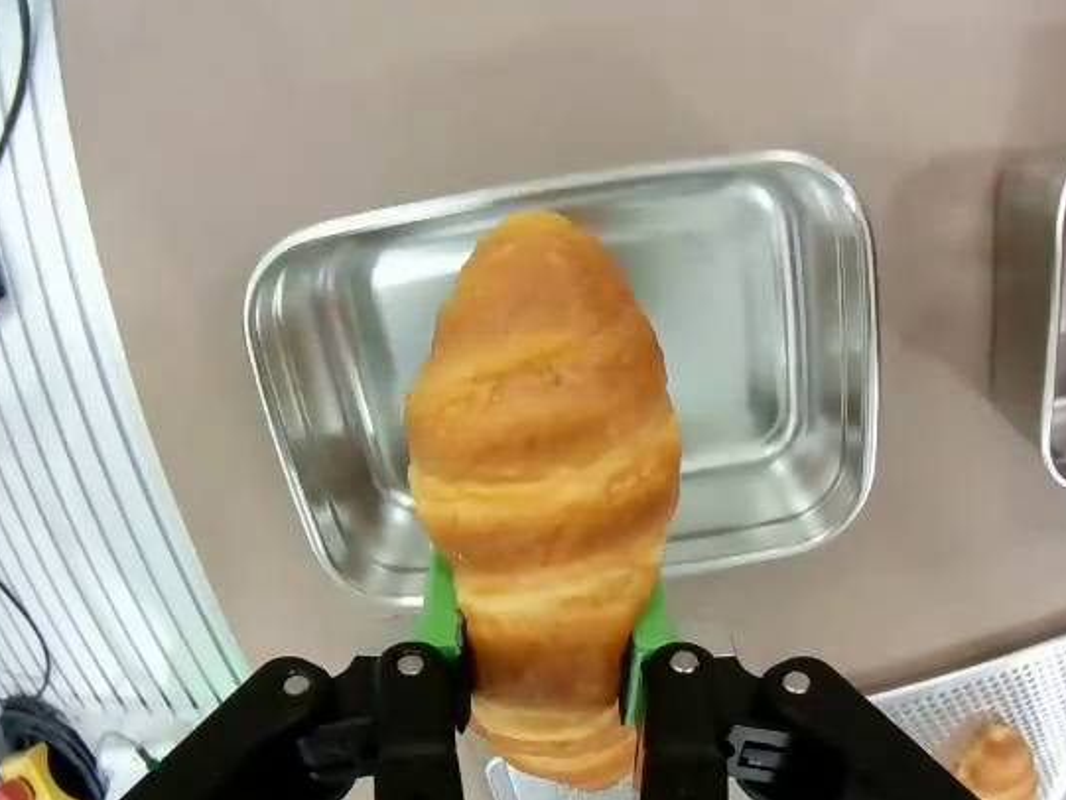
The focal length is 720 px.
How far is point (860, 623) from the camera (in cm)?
30.0
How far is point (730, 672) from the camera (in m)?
0.102
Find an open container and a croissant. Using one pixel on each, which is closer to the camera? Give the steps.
Open container: at (775, 284), depth ≈ 24.2 cm
Croissant: at (542, 464), depth ≈ 10.6 cm
Comparison: 10.6 < 24.2
Closer: croissant
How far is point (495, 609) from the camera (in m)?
0.112
